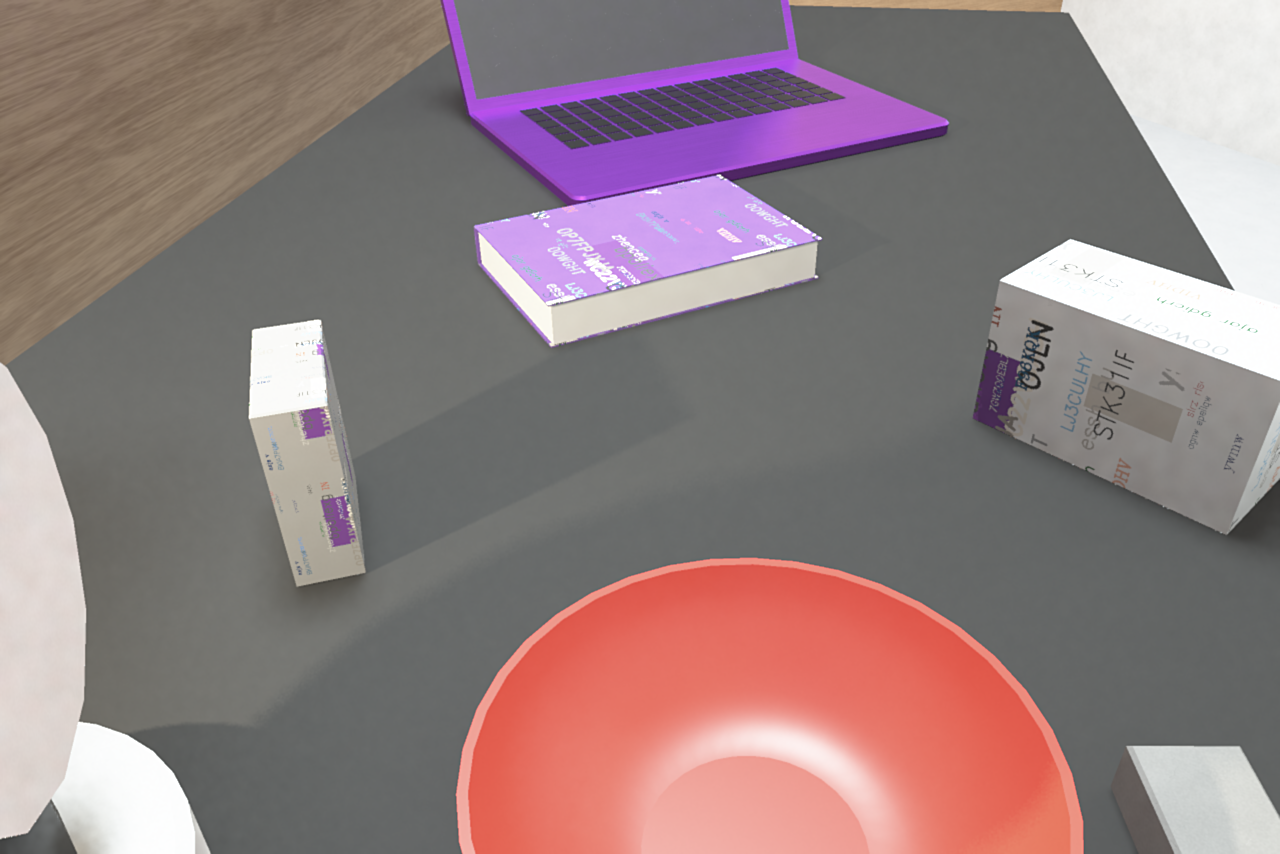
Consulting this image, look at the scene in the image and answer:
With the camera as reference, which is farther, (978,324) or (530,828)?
(978,324)

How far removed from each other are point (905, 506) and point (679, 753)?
168mm

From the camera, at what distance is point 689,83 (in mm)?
938

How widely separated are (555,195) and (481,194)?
0.056 meters

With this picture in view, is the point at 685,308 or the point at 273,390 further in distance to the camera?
the point at 685,308

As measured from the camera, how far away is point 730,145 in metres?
0.801

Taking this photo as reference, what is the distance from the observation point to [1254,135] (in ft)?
9.957

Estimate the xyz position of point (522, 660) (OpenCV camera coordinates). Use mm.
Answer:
(-37, 73, 318)

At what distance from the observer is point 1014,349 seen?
1.536 feet

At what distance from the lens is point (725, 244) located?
2.012 ft

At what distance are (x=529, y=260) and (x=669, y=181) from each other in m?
0.186

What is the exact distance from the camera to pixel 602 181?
2.435 ft

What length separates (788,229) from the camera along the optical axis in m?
0.630

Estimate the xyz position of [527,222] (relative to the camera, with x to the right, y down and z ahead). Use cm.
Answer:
(-7.1, -12.9, 64.6)

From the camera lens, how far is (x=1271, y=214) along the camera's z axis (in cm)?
270.2

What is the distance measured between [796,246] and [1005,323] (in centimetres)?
17.6

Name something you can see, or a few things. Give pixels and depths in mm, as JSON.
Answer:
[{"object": "laptop", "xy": [659, 93], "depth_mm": 917}, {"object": "book", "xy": [642, 257], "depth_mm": 600}]

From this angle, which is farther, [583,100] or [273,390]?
[583,100]
